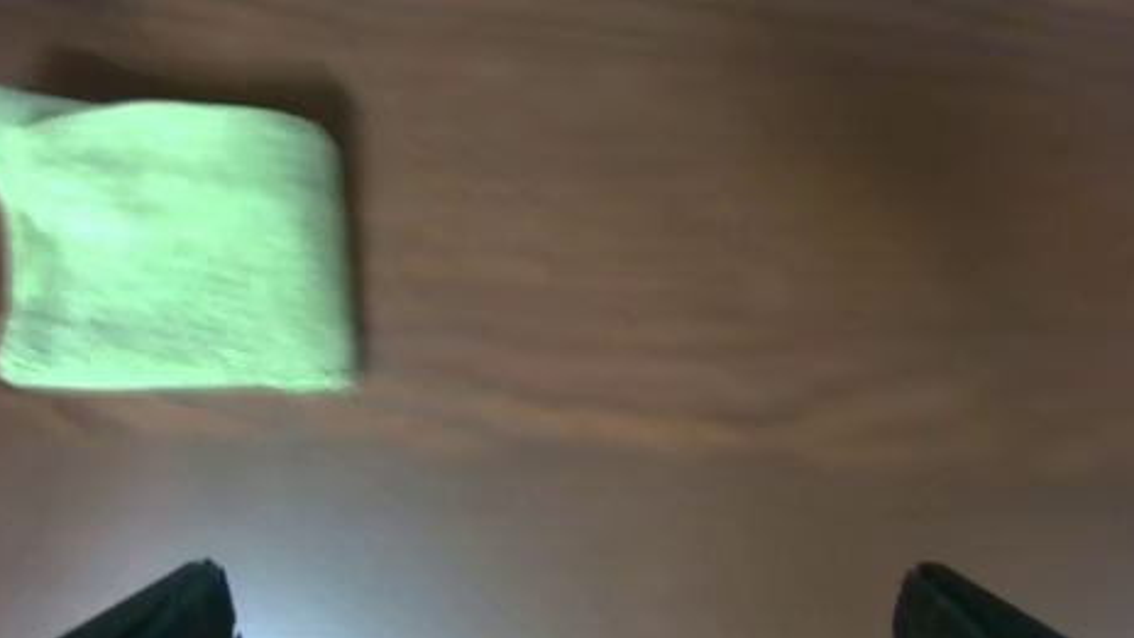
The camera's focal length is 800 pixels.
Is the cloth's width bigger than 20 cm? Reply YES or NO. NO
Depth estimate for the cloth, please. The cloth has a depth from the camera of 33.0 cm.
